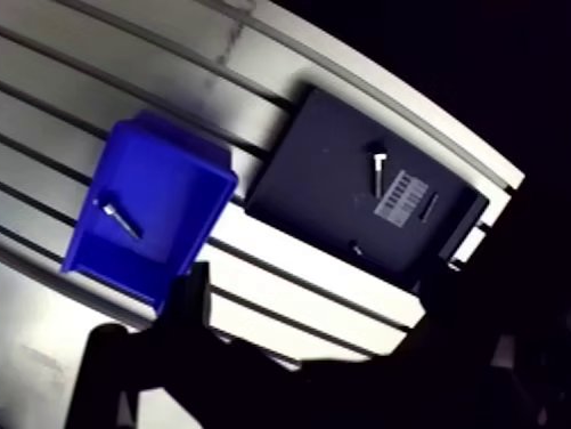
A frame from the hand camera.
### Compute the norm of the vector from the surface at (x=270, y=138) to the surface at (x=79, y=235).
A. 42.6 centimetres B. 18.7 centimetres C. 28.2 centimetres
B

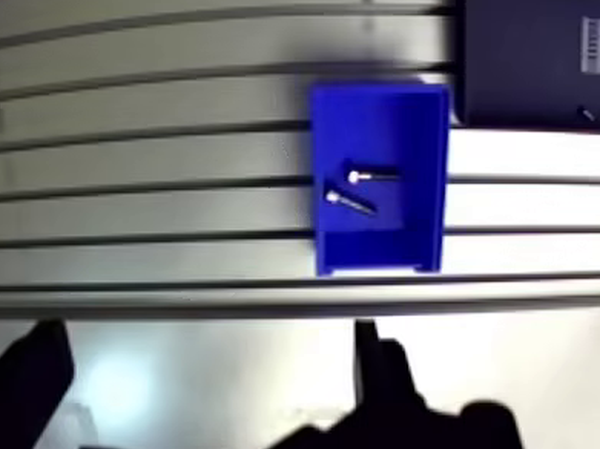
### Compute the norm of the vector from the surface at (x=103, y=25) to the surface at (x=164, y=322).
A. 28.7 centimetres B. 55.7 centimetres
A

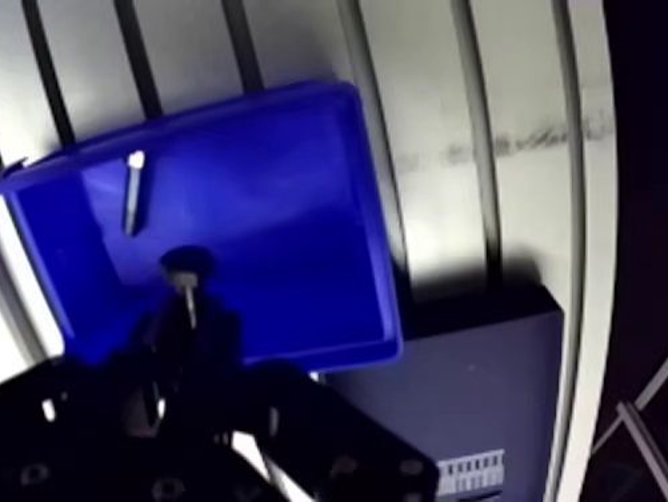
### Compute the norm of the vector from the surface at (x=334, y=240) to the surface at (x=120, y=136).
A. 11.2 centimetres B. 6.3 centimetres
A

